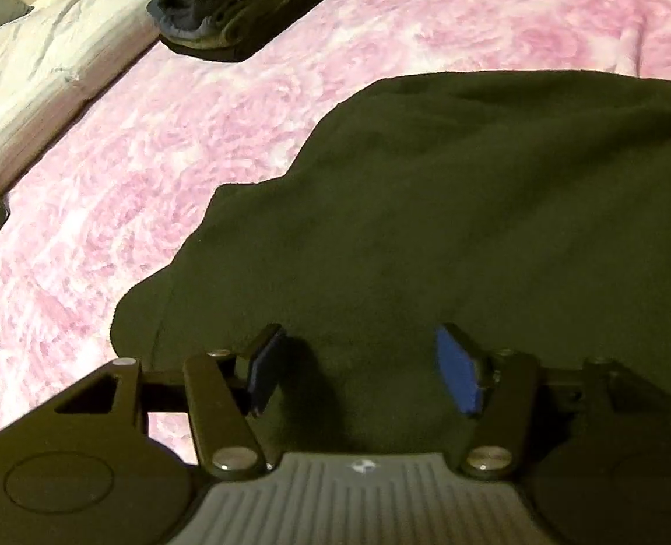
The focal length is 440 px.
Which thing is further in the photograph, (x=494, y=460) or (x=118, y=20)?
(x=118, y=20)

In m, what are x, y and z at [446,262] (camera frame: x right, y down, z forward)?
(0.042, -0.003, 0.162)

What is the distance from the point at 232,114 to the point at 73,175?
0.254 m

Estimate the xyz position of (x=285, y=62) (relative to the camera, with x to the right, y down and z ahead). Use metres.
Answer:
(-0.058, -0.230, 0.438)

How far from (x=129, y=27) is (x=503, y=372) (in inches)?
33.92

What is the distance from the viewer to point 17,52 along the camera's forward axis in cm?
86.5

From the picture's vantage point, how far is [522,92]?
7.43 inches

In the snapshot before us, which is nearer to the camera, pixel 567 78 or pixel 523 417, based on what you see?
pixel 523 417

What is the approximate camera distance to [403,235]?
0.173m

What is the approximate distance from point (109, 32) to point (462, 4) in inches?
25.42

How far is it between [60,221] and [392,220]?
0.422 metres

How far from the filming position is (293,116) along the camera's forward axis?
35.9 cm

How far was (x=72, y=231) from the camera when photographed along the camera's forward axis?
39.6 centimetres

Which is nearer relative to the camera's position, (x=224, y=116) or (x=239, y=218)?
(x=239, y=218)

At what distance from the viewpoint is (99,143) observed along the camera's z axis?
518 mm

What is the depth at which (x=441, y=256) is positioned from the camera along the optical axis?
16.4cm

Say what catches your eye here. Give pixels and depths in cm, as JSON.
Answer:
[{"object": "pink blanket", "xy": [459, 15], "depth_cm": 35.8}, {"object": "dark garment", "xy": [517, 219], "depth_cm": 16.0}]

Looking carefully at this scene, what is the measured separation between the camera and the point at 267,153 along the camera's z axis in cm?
34.1
